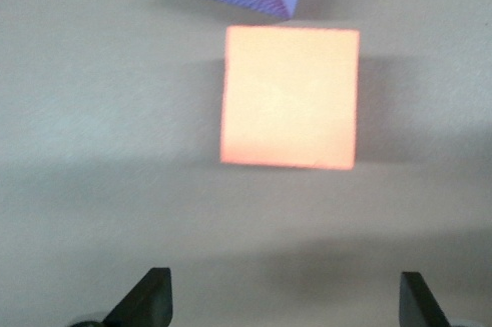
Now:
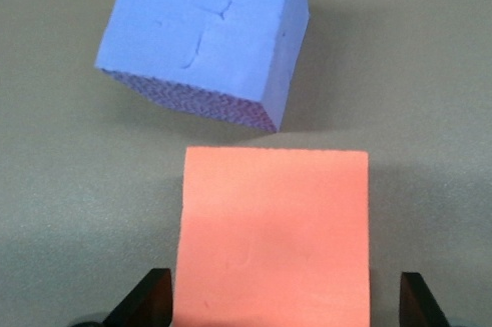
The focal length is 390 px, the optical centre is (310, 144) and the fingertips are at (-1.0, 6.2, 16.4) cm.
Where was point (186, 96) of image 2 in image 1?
out of view
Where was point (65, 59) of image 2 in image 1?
out of view
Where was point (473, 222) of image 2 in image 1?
[440, 98]
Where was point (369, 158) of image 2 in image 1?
[360, 37]
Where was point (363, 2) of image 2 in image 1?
out of view
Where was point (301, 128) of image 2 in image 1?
[310, 17]
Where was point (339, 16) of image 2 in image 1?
out of view
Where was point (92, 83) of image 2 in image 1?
out of view
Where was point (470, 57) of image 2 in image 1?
out of view
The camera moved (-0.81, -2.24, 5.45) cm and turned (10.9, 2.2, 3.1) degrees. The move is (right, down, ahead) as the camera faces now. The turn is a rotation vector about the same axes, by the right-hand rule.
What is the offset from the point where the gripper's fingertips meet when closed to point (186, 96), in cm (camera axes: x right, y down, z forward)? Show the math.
In image 1: out of view, so can't triangulate
Depth ≈ 14.6 cm
Right of the camera = (x - centre x) * depth / focal length = (186 - 310) * 14.6 / 390 = -4.6 cm
Down from the camera = (y - centre y) * depth / focal length = (96 - 144) * 14.6 / 390 = -1.8 cm
Offset = (right, down, depth) - fingertips = (-4.6, -1.8, 14.6) - (-1.0, 6.2, 16.4) = (-3.6, -8.0, -1.8) cm
Between the fingers? no
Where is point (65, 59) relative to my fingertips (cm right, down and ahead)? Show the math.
In image 1: out of view, so can't triangulate
Depth ≈ 19.3 cm
Right of the camera ≈ -12.3 cm
Down from the camera ≈ -4.3 cm
Offset = (right, down, depth) - fingertips = (-12.3, -4.3, 19.3) - (-1.0, 6.2, 16.4) = (-11.3, -10.5, 2.9) cm
Between the fingers? no
